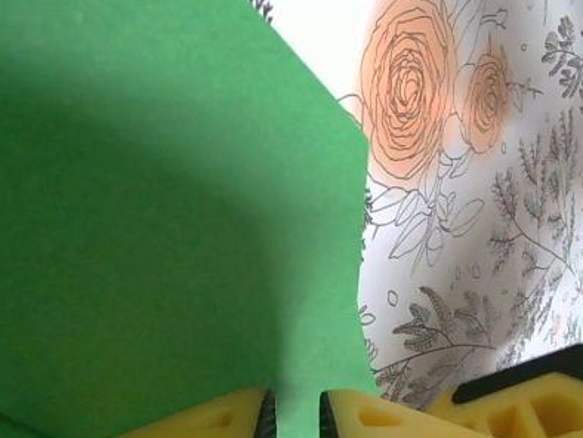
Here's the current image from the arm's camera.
[request] Of point (309, 247) and point (40, 349), which has the smaller depth?
[reply] point (40, 349)
[request] Let me check the distance from point (555, 5) to the green paper @ (30, 144). Answer in inches. Roughly is fine. Leave out the unit.
[reply] 7
[request] Report the depth value at the green paper @ (30, 144). Answer in inches. Roughly is fine. Leave out the unit.
[reply] 2
[request] please estimate depth for point (135, 435)
Answer in inches. Roughly is fine. Leave out the unit.
[reply] 3
[request] Does the camera see point (555, 5) from a shorter distance than point (413, 209)?
[reply] No.
[request] distance from point (413, 209) to point (135, 435) (inches)? Roughly is fine. Leave out the unit.
[reply] 3
[request] Give me the range from the camera to point (249, 116). Answer in inches. Roughly is fine. Leave out the unit.
[reply] 3
[request] what is distance between point (309, 247) and point (249, 116)
Answer in inches. Roughly is fine. Leave out the unit.
[reply] 1
